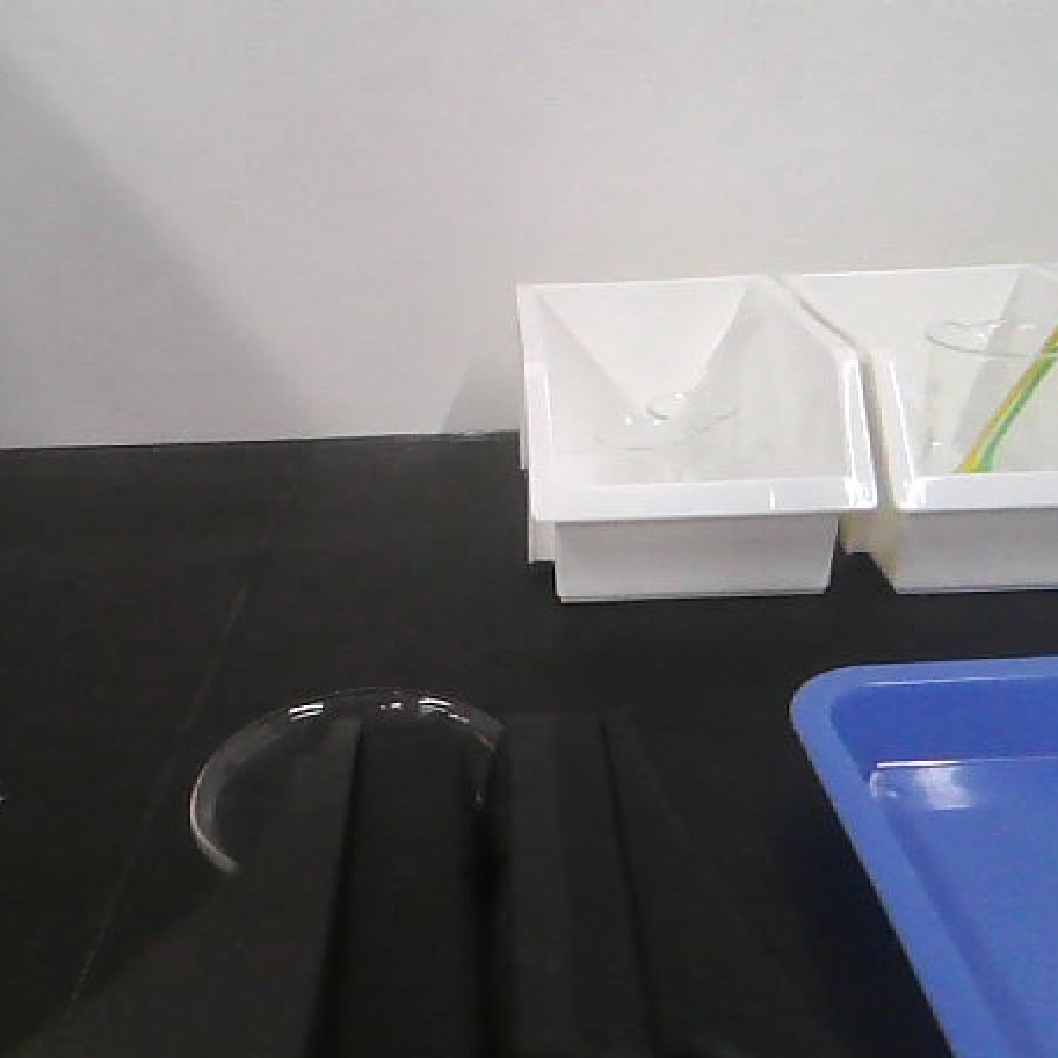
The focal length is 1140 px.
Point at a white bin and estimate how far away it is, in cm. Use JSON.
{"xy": [694, 430], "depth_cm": 68.6}
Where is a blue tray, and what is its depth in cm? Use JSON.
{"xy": [1045, 810], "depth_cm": 39.1}
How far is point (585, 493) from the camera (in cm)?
50.9
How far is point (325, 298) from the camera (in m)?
0.762
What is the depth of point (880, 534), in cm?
54.5
